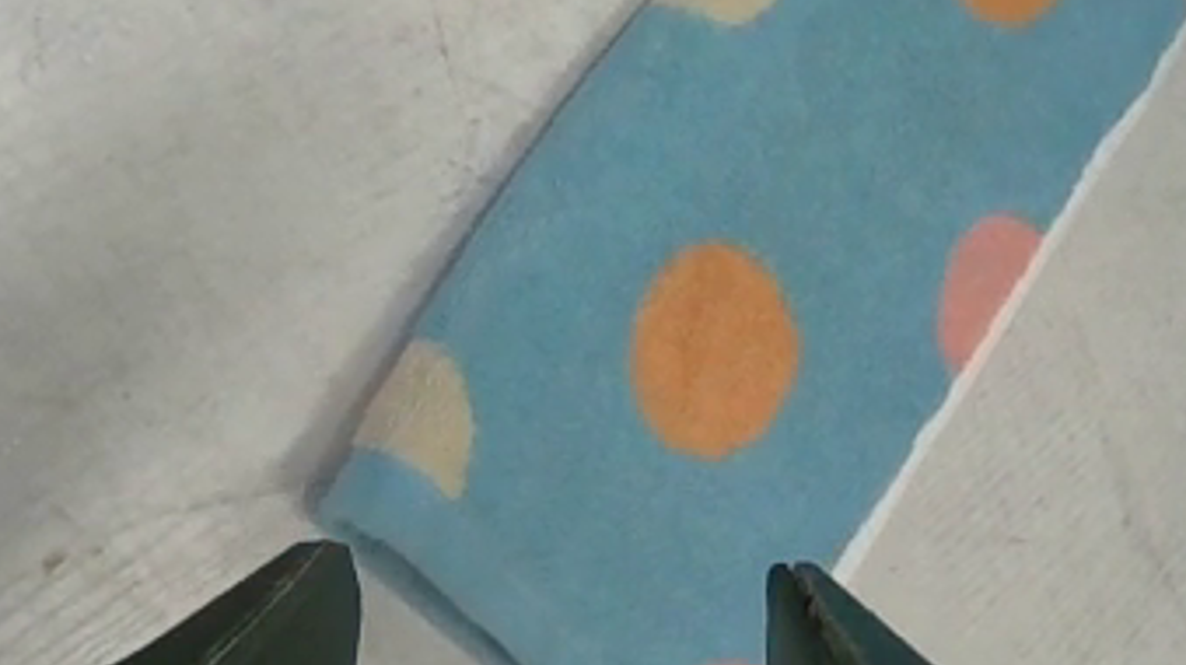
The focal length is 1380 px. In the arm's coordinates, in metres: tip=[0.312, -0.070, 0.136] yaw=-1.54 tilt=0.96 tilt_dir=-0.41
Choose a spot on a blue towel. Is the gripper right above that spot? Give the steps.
Blue towel: at (690, 344)
Going straight down, the gripper lands at: (237, 487)
Offset right in the picture ≈ 0.100 m
Offset up in the picture ≈ 0.028 m
Picture right, in the arm's axes = (cos(yaw), sin(yaw)) = (cos(-1.54), sin(-1.54)) = (0.031, -1.000)
Picture up, in the arm's axes = (-sin(yaw), cos(yaw)) = (1.000, 0.031)
Move = offset right * picture right + offset up * picture up = 0.100 * (0.031, -1.000) + 0.028 * (1.000, 0.031) = (0.031, -0.099) m
Goal = tip + move = (0.312, -0.070) + (0.031, -0.099) = (0.343, -0.169) m
Length of the move = sqrt(0.031^2 + (-0.099)^2) = 0.104 m
Lined up (within 0.02 m)? 0.104 >= 0.02, so no
